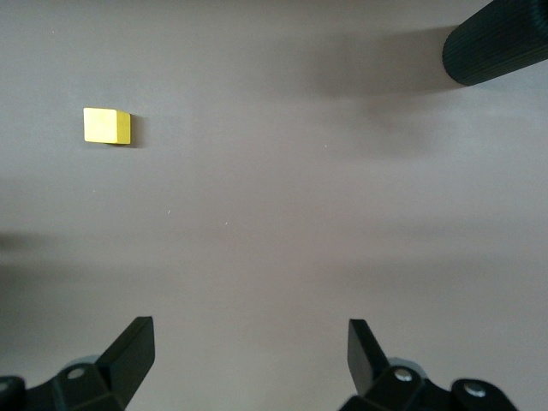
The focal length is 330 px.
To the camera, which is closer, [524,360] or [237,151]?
[237,151]

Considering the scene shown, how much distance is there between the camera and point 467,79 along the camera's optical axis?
483 mm

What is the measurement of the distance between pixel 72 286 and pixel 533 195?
79.8 cm

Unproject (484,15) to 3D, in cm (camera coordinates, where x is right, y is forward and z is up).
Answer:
(25.1, 39.5, 23.0)

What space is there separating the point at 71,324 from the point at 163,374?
0.188 metres

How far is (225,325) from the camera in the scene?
1.911ft

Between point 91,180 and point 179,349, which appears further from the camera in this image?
point 179,349

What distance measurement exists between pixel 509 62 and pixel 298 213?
34.1 cm

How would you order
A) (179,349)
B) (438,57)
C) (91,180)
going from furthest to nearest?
1. (179,349)
2. (91,180)
3. (438,57)

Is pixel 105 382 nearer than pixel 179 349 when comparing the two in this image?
Yes

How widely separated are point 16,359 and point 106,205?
33.9 cm

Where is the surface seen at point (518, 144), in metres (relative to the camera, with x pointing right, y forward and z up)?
(0.389, 0.527, 0.101)

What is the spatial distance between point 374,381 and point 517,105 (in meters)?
0.579

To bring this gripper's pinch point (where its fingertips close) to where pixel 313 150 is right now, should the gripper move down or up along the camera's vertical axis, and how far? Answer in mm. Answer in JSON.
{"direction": "up", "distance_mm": 151}

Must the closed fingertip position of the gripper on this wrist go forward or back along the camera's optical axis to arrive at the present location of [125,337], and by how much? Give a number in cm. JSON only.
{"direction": "back", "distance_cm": 3.5}

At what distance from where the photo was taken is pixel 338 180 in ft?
1.777

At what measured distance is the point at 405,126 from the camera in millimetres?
527

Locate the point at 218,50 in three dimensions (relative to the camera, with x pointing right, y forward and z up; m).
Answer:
(-0.090, 0.515, 0.245)

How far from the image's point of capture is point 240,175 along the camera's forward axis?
54.3 centimetres

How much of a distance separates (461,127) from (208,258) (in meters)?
0.465

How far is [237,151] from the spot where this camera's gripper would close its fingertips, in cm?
40.5

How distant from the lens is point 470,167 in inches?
21.03

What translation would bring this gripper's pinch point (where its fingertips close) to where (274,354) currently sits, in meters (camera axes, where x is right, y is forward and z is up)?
(0.008, 0.426, -0.205)

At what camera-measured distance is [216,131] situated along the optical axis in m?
0.533

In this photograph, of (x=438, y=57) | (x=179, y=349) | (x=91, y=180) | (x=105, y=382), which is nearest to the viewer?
(x=105, y=382)

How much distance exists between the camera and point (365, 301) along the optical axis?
0.571m

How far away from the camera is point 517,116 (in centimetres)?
52.1
